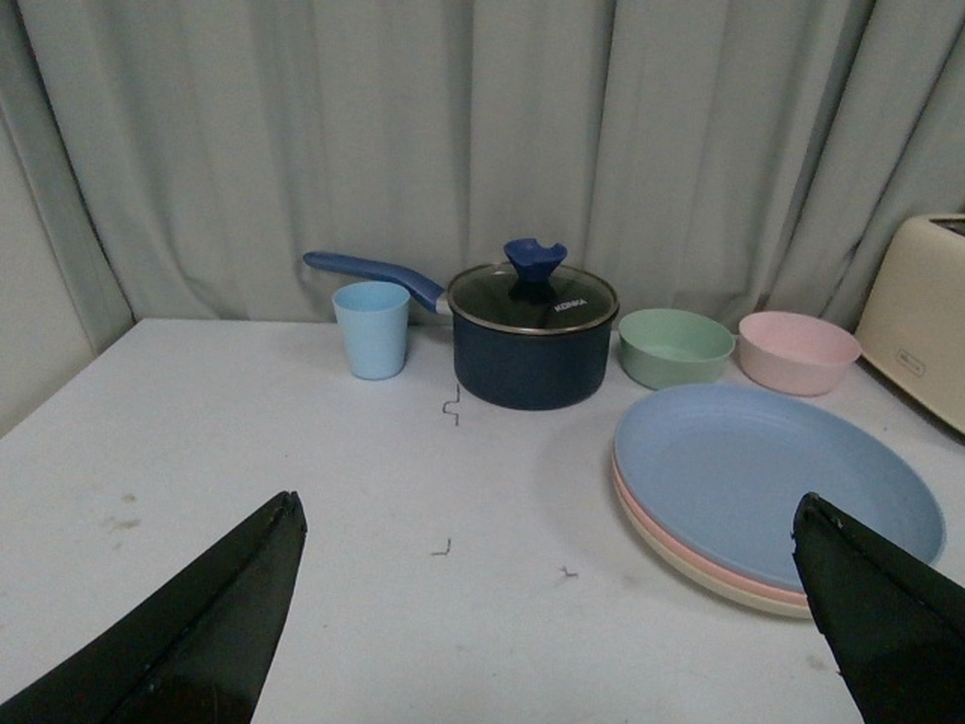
> Still short of the blue plate at <718, 460> after the jaws advance 6 inches straight ahead?
Yep
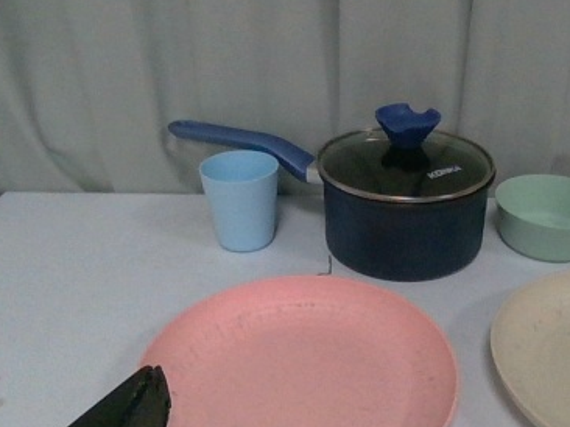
> Still short of the pink plate at <315, 384> after the jaws advance 20 inches straight ahead?
Nope
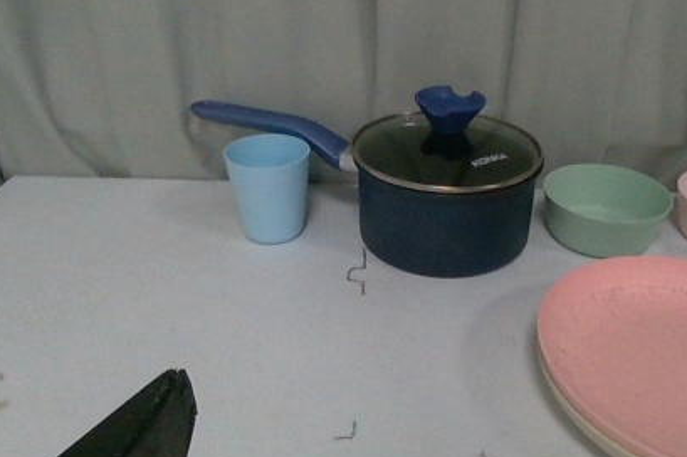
> Still short of the pink plate at <652, 341> after the jaws advance 30 inches straight ahead?
Nope
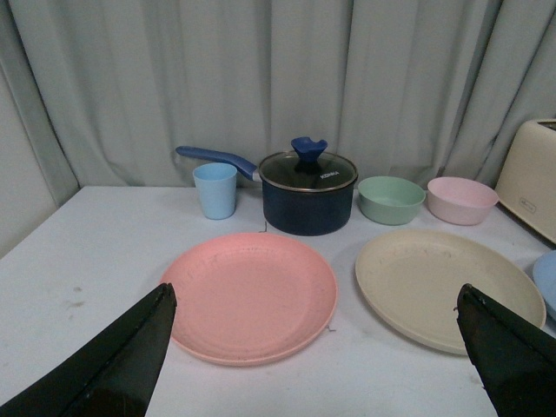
> Still short of the pink plate at <257, 293> after the jaws advance 30 inches straight ahead?
Nope
